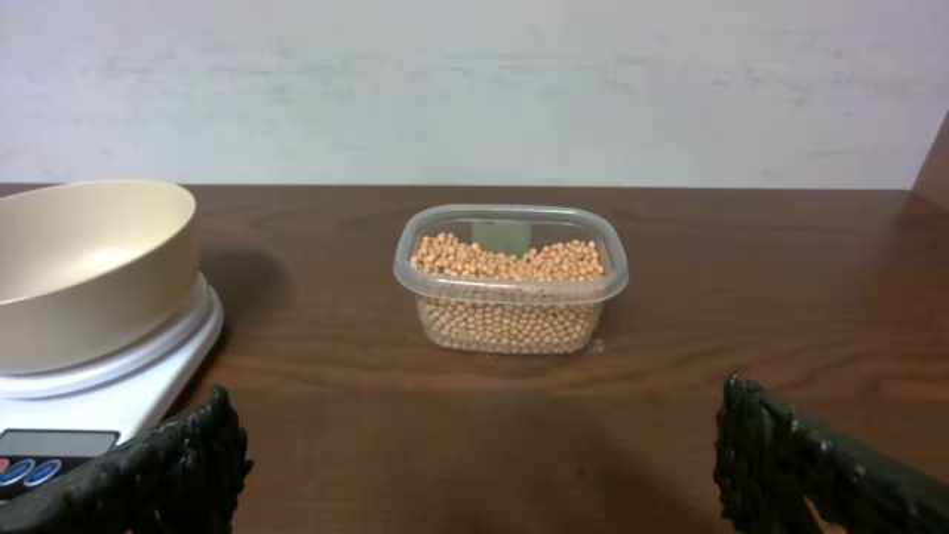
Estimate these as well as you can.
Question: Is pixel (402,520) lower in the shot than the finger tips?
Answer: Yes.

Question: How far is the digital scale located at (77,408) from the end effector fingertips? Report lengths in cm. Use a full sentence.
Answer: Measured from the fingertips, the digital scale located at (77,408) is 29.8 centimeters away.

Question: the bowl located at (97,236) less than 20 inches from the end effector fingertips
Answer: Yes

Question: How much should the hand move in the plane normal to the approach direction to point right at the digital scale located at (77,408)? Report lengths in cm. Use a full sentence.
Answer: It's 23.1 centimeters to the left and 12.1 centimeters down in the gripper's frame.

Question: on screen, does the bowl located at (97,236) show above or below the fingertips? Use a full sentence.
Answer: In the image, the bowl located at (97,236) is above the fingertips.

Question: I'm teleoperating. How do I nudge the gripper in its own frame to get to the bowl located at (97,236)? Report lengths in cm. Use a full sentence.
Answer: Move the gripper 29.0 centimeters to the left, 6.2 centimeters down and 27.0 centimeters forward.

